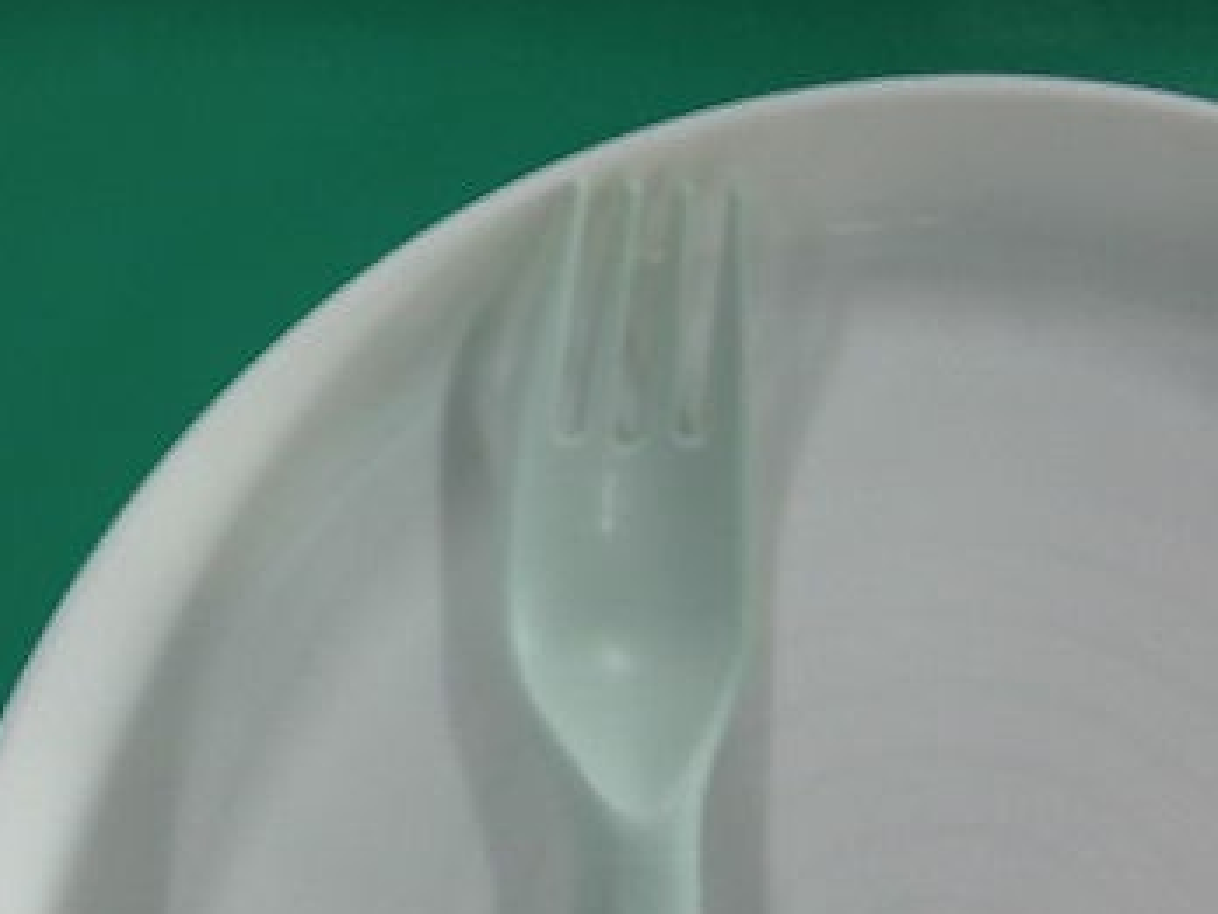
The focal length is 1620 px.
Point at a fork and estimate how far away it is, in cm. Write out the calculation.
Location: (628, 481)
Edges: (528, 716), (728, 709)
Size in pixels = sqrt((728 - 528)^2 + (716 - 709)^2) = 200 px
True size ≈ 1.9 cm
Distance = focal length * true size / size in pixels = 1620 * 1.9 / 200 = 15.4 cm
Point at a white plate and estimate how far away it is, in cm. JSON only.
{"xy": [1188, 842], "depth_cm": 15.7}
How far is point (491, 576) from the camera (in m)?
0.154
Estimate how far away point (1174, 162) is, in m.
0.151
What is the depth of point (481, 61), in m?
0.168
